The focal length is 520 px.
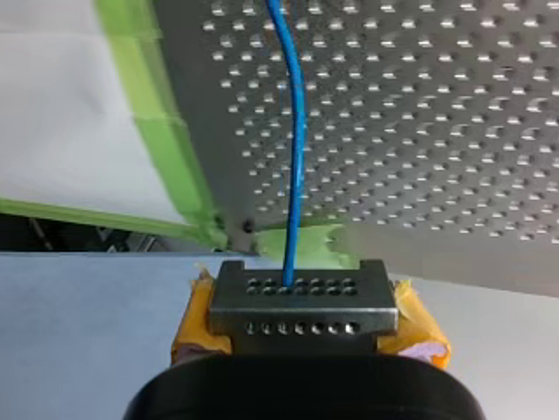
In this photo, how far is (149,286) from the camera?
1.773 feet

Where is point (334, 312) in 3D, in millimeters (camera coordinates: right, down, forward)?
(12, 22, 114)

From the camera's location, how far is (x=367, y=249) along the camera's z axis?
0.433 metres

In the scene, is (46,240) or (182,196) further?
(46,240)

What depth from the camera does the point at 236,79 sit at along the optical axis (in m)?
0.348

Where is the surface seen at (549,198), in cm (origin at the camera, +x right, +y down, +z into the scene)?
(17.3, -0.7, 33.5)

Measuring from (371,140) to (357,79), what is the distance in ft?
0.153

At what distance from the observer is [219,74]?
34.9cm

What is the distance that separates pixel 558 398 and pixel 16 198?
66.9 centimetres

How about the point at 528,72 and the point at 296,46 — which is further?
the point at 296,46

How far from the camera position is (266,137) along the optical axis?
376 millimetres

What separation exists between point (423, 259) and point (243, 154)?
16.6cm

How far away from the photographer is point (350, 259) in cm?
45.0

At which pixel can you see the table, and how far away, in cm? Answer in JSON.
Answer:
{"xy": [486, 132], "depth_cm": 31.5}

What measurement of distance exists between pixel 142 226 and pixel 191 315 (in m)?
0.426

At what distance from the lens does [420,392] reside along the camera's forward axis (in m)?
0.076

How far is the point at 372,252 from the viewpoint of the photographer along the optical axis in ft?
1.424

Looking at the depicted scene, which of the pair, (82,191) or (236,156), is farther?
(82,191)
